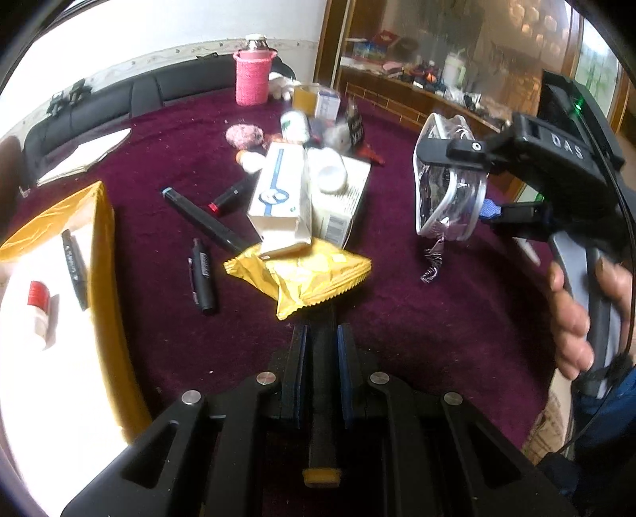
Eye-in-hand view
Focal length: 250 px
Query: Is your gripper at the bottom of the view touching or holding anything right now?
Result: My gripper's tips are right by the crinkled yellow packet, but I can't tell from this view whether they are touching it.
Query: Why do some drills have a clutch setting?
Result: A clutch limits the turning force so that screws aren't driven too deep or stripped.
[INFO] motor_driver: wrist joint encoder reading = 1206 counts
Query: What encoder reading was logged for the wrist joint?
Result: The wrist joint encoder reading was 1206 counts.
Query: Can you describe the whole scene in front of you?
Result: I see a table covered with a dark purple cloth, with markers, boxes, small bottles and a yellow packet in a loose group on it. A yellow-edged container with a white inside sits on the left, and on the right a person's hand holds a second gripper with a clear plastic container in its jaws. Behind the table are a black seat and a shelf with glass above it.
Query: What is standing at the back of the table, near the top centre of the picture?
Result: It is a bottle with a pink, textured cover around it.
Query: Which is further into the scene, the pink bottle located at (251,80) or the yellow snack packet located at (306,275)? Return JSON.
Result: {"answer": "pink bottle"}
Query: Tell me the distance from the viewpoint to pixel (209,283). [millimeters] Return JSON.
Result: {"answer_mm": 162}
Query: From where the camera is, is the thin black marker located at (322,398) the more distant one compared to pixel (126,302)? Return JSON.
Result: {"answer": false}
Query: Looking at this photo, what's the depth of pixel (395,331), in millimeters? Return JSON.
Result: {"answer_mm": 167}
